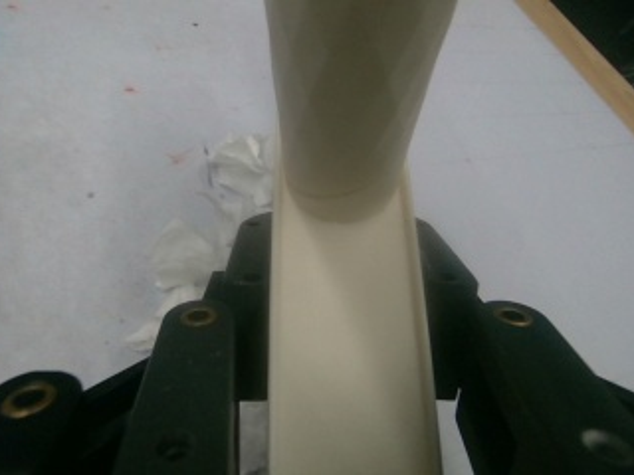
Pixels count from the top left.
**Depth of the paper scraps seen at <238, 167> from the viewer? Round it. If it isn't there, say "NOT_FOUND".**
18 centimeters

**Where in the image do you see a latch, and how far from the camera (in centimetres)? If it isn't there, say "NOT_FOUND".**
NOT_FOUND

